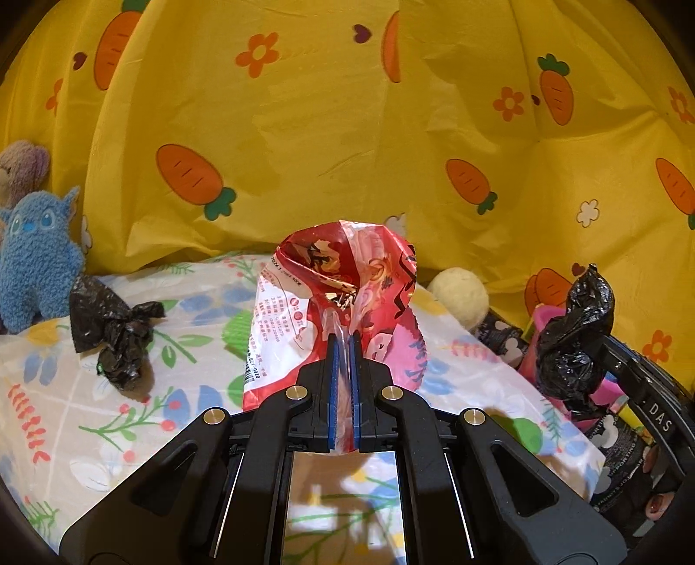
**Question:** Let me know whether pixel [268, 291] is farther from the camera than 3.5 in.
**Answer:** yep

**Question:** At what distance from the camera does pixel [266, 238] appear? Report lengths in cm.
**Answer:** 43.3 cm, roughly.

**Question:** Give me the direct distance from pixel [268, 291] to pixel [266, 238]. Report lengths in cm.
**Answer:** I'd say 28.5 cm.

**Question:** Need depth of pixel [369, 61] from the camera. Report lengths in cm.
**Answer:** It's 26.8 cm away.

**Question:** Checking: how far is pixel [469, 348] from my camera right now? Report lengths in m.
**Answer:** Roughly 0.347 m.

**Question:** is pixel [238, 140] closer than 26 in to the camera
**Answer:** yep

